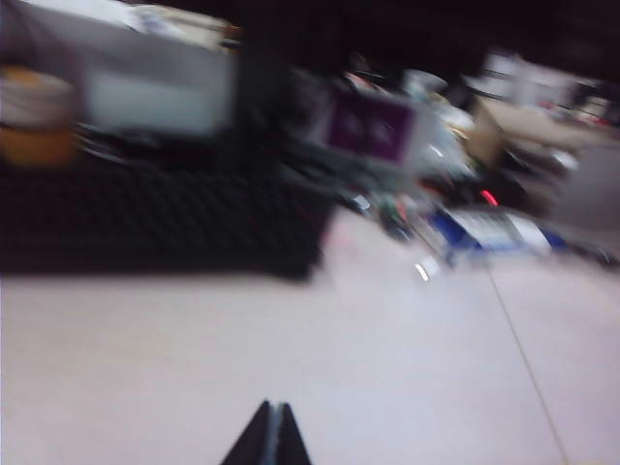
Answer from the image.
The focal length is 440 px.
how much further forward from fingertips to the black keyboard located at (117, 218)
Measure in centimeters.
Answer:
roughly 31.6cm
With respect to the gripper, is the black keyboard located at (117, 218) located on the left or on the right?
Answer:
left
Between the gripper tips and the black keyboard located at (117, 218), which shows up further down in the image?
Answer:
the gripper tips
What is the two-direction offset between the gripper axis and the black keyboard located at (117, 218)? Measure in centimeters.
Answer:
18.9cm left, 11.6cm down
